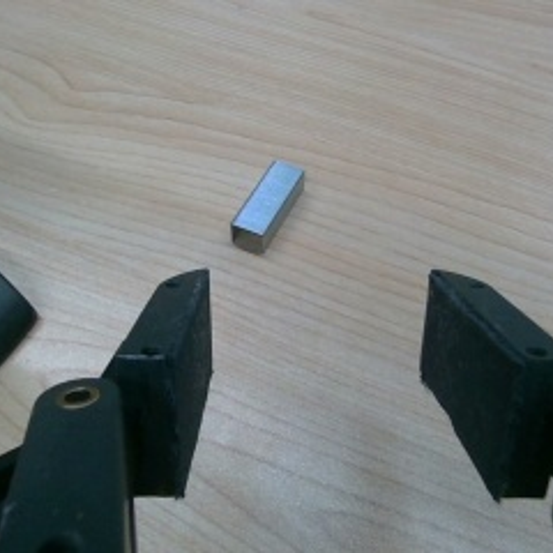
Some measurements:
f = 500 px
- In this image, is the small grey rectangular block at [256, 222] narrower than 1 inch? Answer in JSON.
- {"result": true}
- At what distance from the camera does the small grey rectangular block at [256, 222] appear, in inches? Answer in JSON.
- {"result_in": 6.7}
